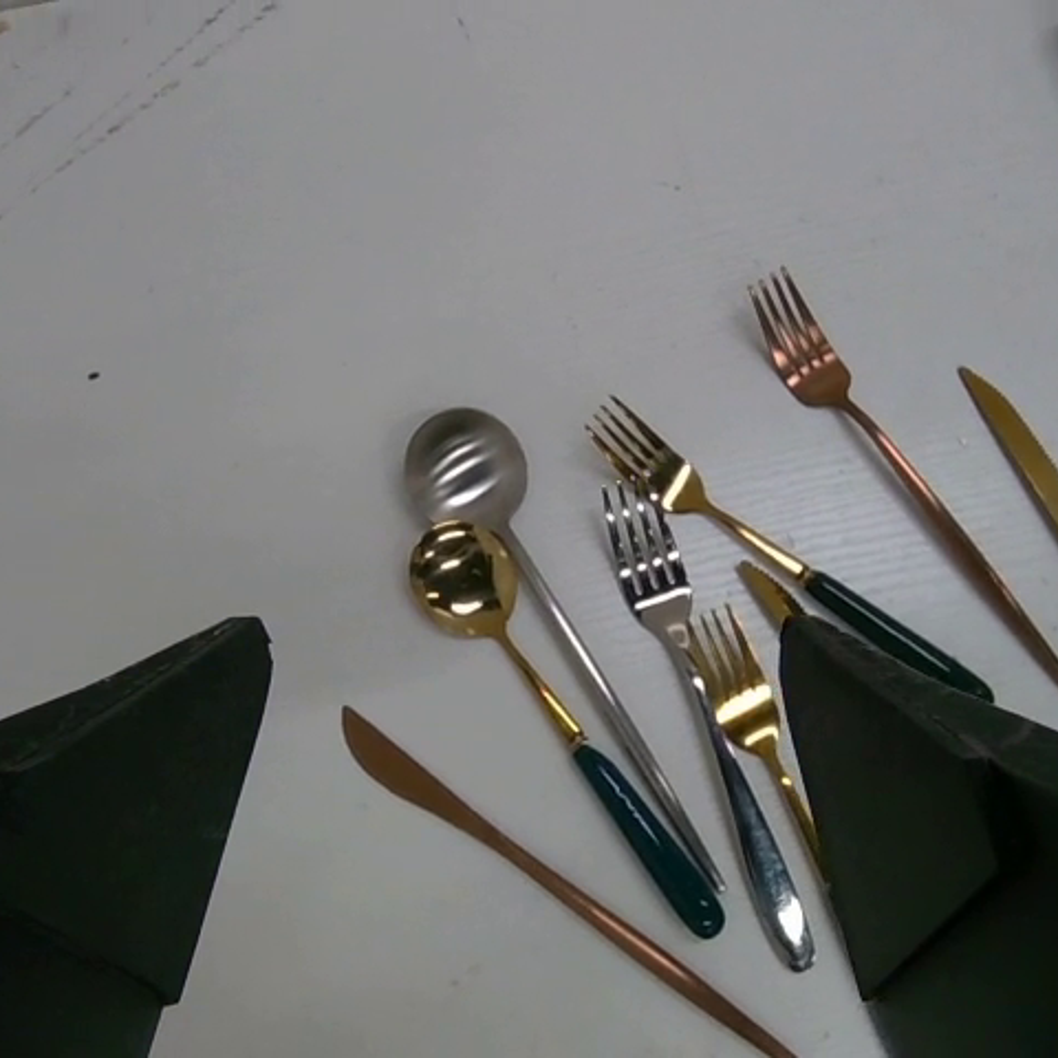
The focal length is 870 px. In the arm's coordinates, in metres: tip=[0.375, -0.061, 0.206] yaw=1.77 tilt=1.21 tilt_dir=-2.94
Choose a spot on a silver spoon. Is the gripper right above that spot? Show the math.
Silver spoon: at (463, 468)
Going straight down, the gripper lands at: (538, 738)
Gap right in the picture: about -0.028 m
Gap up in the picture: about 0.102 m
Picture right, in the arm's axes = (cos(yaw), sin(yaw)) = (cos(1.77), sin(1.77)) = (-0.198, 0.980)
Picture up, in the arm's axes = (-sin(yaw), cos(yaw)) = (-0.980, -0.198)
Move = gap right * picture right + gap up * picture up = -0.028 * (-0.198, 0.980) + 0.102 * (-0.980, -0.198) = (-0.094, -0.048) m
Target = tip + move = (0.375, -0.061) + (-0.094, -0.048) = (0.281, -0.109) m
Length of the move = sqrt((-0.094)^2 + (-0.048)^2) = 0.106 m
Lined up (within 0.02 m)? 0.106 >= 0.02, so no
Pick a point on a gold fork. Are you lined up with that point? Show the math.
Gold fork: at (816, 375)
Going straight down, the gripper lands at: (538, 738)
Gap right in the picture: about 0.120 m
Gap up in the picture: about 0.150 m
Picture right, in the arm's axes = (cos(yaw), sin(yaw)) = (cos(1.77), sin(1.77)) = (-0.198, 0.980)
Picture up, in the arm's axes = (-sin(yaw), cos(yaw)) = (-0.980, -0.198)
Move = gap right * picture right + gap up * picture up = 0.120 * (-0.198, 0.980) + 0.150 * (-0.980, -0.198) = (-0.171, 0.088) m
Target = tip + move = (0.375, -0.061) + (-0.171, 0.088) = (0.204, 0.027) m
Length of the move = sqrt((-0.171)^2 + 0.088^2) = 0.192 m
Lined up (within 0.02 m)? 0.192 >= 0.02, so no
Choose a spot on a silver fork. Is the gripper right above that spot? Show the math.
Silver fork: at (655, 583)
Going straight down, the gripper lands at: (538, 738)
Gap right in the picture: about 0.048 m
Gap up in the picture: about 0.060 m
Picture right, in the arm's axes = (cos(yaw), sin(yaw)) = (cos(1.77), sin(1.77)) = (-0.198, 0.980)
Picture up, in the arm's axes = (-sin(yaw), cos(yaw)) = (-0.980, -0.198)
Move = gap right * picture right + gap up * picture up = 0.048 * (-0.198, 0.980) + 0.060 * (-0.980, -0.198) = (-0.068, 0.035) m
Target = tip + move = (0.375, -0.061) + (-0.068, 0.035) = (0.307, -0.026) m
Length of the move = sqrt((-0.068)^2 + 0.035^2) = 0.076 m
Lined up (within 0.02 m)? 0.076 >= 0.02, so no
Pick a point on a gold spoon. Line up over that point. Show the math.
Gold spoon: at (463, 574)
Going straight down, the gripper lands at: (538, 738)
Gap right in the picture: about -0.027 m
Gap up in the picture: about 0.058 m
Picture right, in the arm's axes = (cos(yaw), sin(yaw)) = (cos(1.77), sin(1.77)) = (-0.198, 0.980)
Picture up, in the arm's axes = (-sin(yaw), cos(yaw)) = (-0.980, -0.198)
Move = gap right * picture right + gap up * picture up = -0.027 * (-0.198, 0.980) + 0.058 * (-0.980, -0.198) = (-0.051, -0.038) m
Target = tip + move = (0.375, -0.061) + (-0.051, -0.038) = (0.324, -0.099) m
Length of the move = sqrt((-0.051)^2 + (-0.038)^2) = 0.064 m
Already lined up (within 0.02 m)? 0.064 >= 0.02, so no
